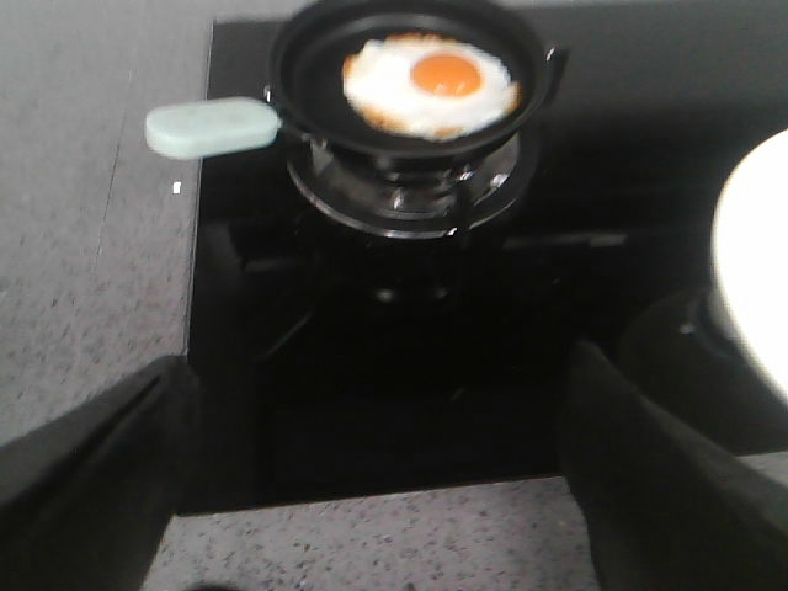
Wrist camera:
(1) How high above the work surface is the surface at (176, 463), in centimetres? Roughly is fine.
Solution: 22
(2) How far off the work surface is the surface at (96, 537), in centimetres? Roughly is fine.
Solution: 23
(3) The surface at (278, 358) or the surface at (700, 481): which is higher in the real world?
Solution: surface at (700, 481)
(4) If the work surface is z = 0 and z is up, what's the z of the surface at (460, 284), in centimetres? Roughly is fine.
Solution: 0
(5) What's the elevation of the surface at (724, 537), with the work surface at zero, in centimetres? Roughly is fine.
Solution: 24
